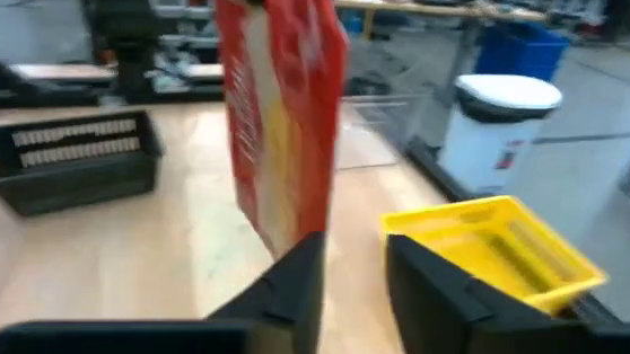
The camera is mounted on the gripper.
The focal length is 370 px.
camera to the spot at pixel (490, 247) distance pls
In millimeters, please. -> 376 mm
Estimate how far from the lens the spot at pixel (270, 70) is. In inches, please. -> 5.6 in
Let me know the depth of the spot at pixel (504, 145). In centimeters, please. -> 167.2 cm
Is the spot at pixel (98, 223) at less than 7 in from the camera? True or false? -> False
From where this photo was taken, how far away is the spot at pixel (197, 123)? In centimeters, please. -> 55.1 cm
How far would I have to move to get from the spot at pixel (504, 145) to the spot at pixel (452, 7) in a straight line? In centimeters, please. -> 130.3 cm
